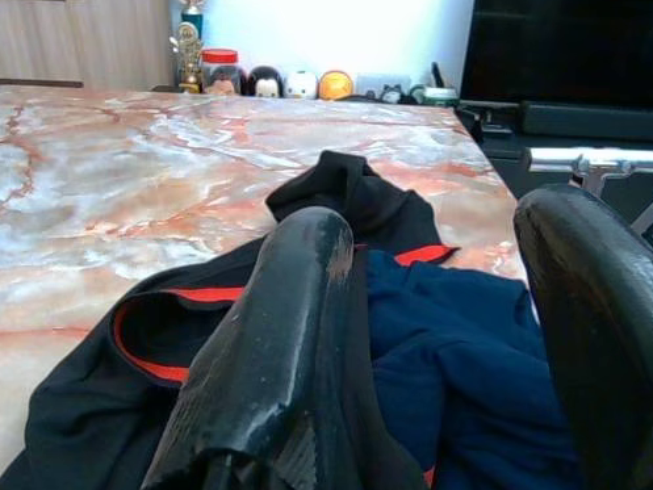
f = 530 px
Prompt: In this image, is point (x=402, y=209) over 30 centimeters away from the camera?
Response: yes

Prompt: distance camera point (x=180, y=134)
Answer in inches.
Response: Its depth is about 30.2 inches.

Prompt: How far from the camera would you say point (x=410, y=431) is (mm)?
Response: 230 millimeters.

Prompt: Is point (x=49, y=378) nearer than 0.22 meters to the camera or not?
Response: no

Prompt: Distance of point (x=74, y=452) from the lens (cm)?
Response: Close to 24.5 centimeters.

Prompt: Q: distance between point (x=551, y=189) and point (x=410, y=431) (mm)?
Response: roughly 166 millimeters

